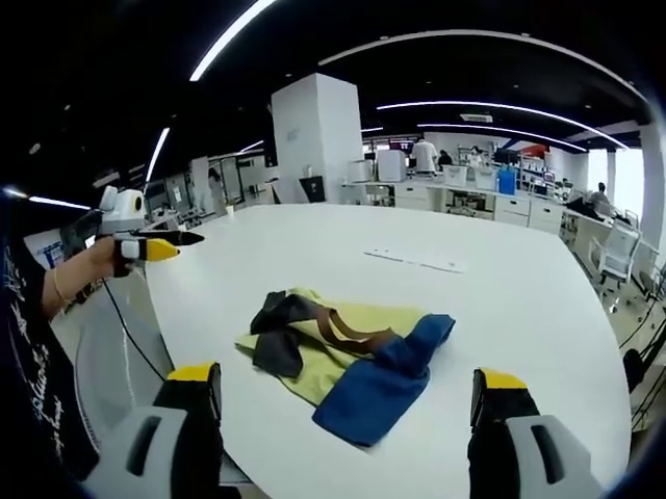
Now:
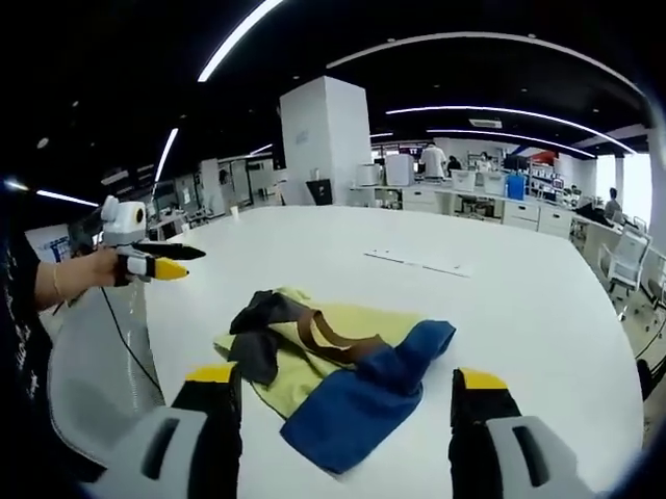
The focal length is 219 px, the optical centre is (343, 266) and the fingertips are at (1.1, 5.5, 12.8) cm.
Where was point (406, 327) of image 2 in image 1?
[413, 321]
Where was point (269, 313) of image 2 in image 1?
[287, 313]
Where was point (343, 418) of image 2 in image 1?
[367, 400]
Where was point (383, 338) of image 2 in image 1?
[394, 330]
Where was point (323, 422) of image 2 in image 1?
[349, 406]
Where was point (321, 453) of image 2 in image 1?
[351, 432]
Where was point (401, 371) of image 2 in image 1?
[411, 357]
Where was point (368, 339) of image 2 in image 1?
[382, 332]
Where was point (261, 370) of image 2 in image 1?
[287, 365]
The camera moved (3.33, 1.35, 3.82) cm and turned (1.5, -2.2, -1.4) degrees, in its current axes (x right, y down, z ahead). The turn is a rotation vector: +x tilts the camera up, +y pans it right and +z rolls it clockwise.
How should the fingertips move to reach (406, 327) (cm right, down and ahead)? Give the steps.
In image 1: (413, 321)
Lens distortion: too large to triangulate
Depth ≈ 27.3 cm
Right of the camera ≈ 8.3 cm
Down from the camera ≈ 8.1 cm
Offset = (right, down, depth) - fingertips = (8.3, 8.1, 27.3) - (1.1, 5.5, 12.8) = (7.2, 2.6, 14.5) cm
Between the fingers? no
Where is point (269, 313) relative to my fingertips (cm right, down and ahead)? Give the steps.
In image 1: (287, 313)
Lens distortion: too large to triangulate
Depth ≈ 31.6 cm
Right of the camera ≈ -11.4 cm
Down from the camera ≈ 7.1 cm
Offset = (right, down, depth) - fingertips = (-11.4, 7.1, 31.6) - (1.1, 5.5, 12.8) = (-12.5, 1.6, 18.8) cm
Between the fingers? no
